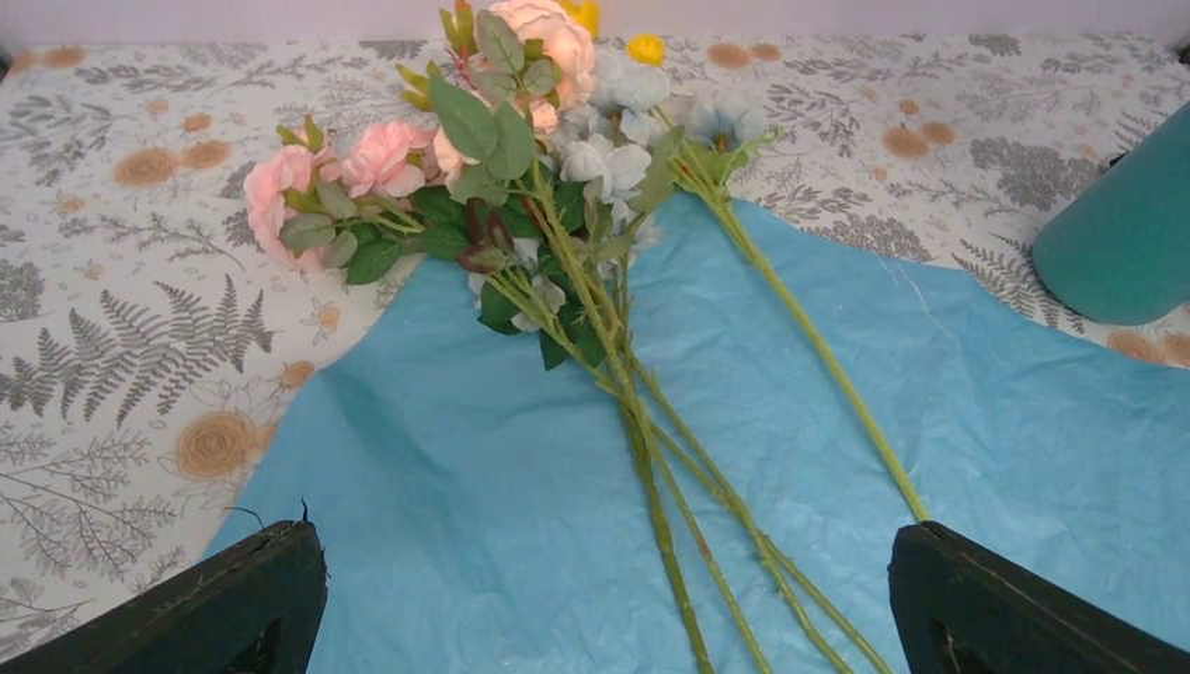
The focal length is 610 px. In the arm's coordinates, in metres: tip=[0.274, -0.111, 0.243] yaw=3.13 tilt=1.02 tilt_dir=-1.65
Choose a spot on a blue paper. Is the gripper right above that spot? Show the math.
Blue paper: pixel (448, 452)
Spot straight below the gripper: (559, 671)
Gap right in the image ≈ -0.066 m
Gap up in the image ≈ 0.109 m
Image right, in the arm's axes = (cos(yaw), sin(yaw)) = (cos(3.13), sin(3.13)) = (-1.000, 0.012)
Image up, in the arm's axes = (-sin(yaw), cos(yaw)) = (-0.012, -1.000)
Move = gap right × image right + gap up × image up = -0.066 × (-1.000, 0.012) + 0.109 × (-0.012, -1.000) = (0.065, -0.110) m
Target = tip + move = (0.274, -0.111) + (0.065, -0.110) = (0.339, -0.221) m
Distance to move = √(0.065² + (-0.110)²) = 0.128 m
Lined up (within 0.02 m)? 0.128 ≥ 0.02, so no
